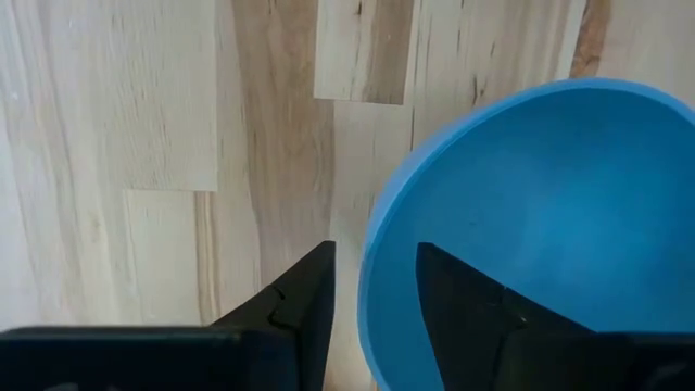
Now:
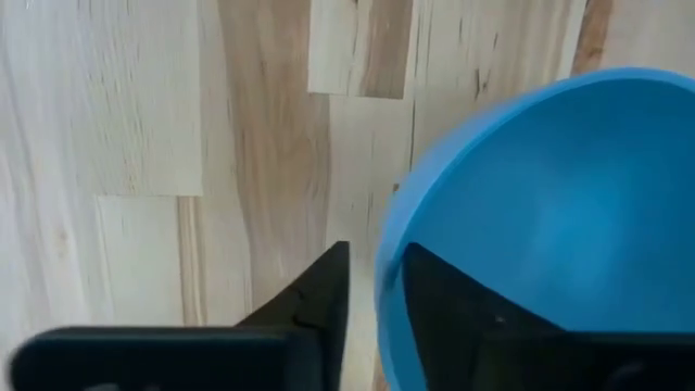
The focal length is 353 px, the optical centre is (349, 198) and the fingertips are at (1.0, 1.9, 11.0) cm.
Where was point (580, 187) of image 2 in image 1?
[568, 190]
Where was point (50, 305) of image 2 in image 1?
[84, 285]
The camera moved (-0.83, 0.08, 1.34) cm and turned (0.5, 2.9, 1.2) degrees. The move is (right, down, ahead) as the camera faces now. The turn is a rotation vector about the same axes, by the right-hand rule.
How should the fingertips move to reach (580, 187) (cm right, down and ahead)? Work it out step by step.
Same point in image 1: (568, 190)
Lens distortion: small
Corrected for the turn = (568, 190) rotated by (-0.5, -2.9, -1.2) degrees = (544, 189)
Parallax in x = 544 - 580 = -36 px
Pixels from centre = 544 - 349 = 195 px
Depth = (focal length · move right - pixels from centre · move ahead) / parallax = (353 · (-0.83) - 195 · 1.34) / (-36) = (-292.99 - 261.3) / (-36) = -554.29 / (-36) = 15.4 cm
Right of the camera = (x - centre x) · depth / focal length = (580 - 349) · 15.4 / 353 = 10.1 cm
Down from the camera = (y - centre y) · depth / focal length = (187 - 198) · 15.4 / 353 = -0.5 cm
From the fingertips = (right, down, depth) - fingertips = (10.1, -0.5, 15.4) - (1.0, 1.9, 11.0) = (9.1, -2.4, 4.4) cm
Between the fingers? no
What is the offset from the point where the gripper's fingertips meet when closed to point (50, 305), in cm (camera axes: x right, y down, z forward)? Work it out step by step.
Same point in image 1: (84, 285)
Lens distortion: small
Corrected for the turn = (84, 285) rotated by (-0.5, -2.9, -1.2) degrees = (56, 298)
Parallax in y = 298 - 305 = -7 px, too small to triangulate
Depth by eye ≈ 15.7 cm
Right of the camera ≈ -13.5 cm
Down from the camera ≈ 4.8 cm
From the fingertips = (right, down, depth) - fingertips = (-13.5, 4.8, 15.7) - (1.0, 1.9, 11.0) = (-14.5, 2.9, 4.7) cm
Between the fingers? no
